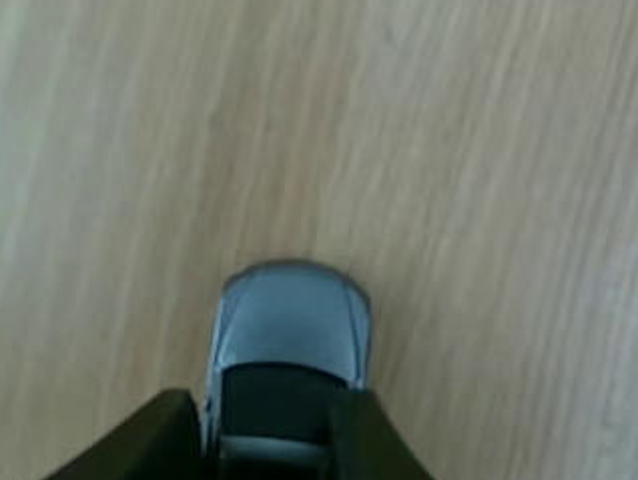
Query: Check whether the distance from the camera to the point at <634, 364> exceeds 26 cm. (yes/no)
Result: no
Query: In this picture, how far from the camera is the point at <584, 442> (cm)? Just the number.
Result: 14.0
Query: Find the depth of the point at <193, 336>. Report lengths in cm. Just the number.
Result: 14.4
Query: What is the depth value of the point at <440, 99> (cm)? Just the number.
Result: 14.3
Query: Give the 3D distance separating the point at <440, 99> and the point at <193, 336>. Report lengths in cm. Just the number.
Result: 6.3
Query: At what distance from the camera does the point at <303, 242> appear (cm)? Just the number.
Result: 14.4
